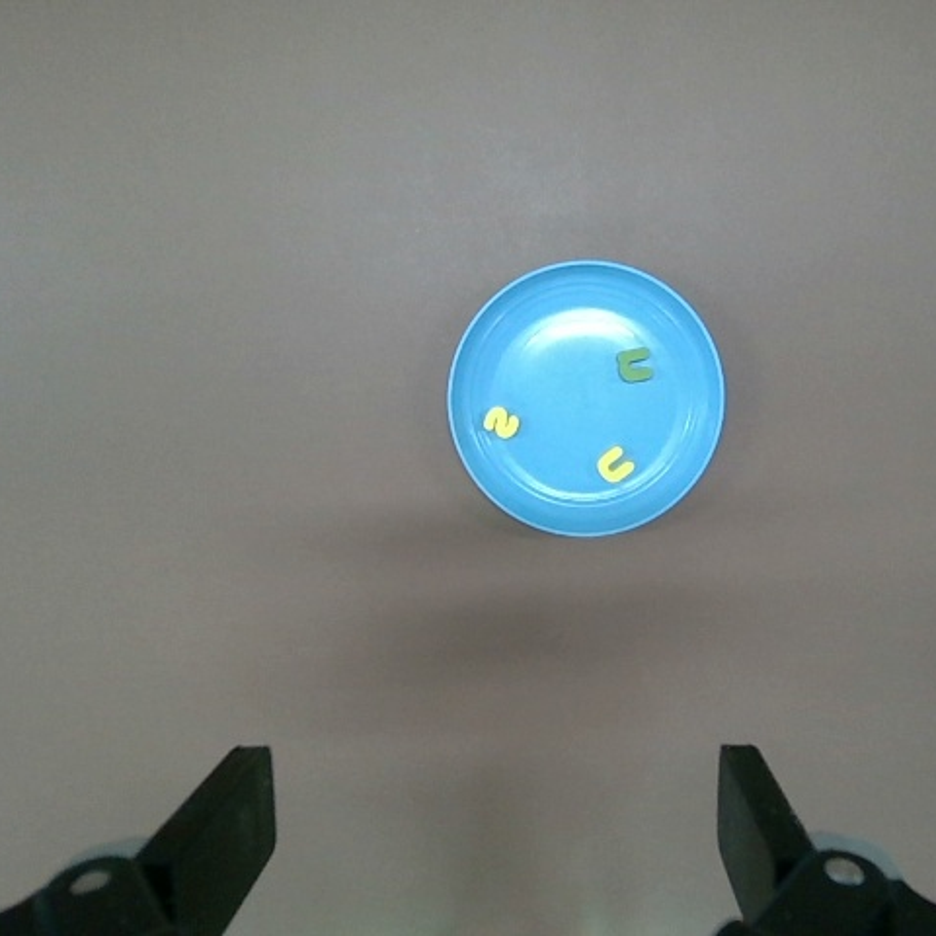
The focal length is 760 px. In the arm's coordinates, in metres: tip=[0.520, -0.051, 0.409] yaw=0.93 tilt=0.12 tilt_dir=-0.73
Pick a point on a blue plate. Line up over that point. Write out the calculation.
Blue plate: pixel (585, 379)
Where the gripper would land: (538, 445)
Error right in the picture ~ 0.036 m
Error up in the picture ~ 0.048 m
Picture right, in the arm's axes = (cos(yaw), sin(yaw)) = (cos(0.93), sin(0.93)) = (0.598, 0.802)
Picture up, in the arm's axes = (-sin(yaw), cos(yaw)) = (-0.802, 0.598)
Move = error right * picture right + error up * picture up = 0.036 * (0.598, 0.802) + 0.048 * (-0.802, 0.598) = (-0.017, 0.058) m
Goal = tip + move = (0.520, -0.051) + (-0.017, 0.058) = (0.503, 0.007) m
Length of the move = sqrt((-0.017)**2 + 0.058**2) = 0.060 m
Lined up already (within 0.02 m)? 0.060 >= 0.02, so no
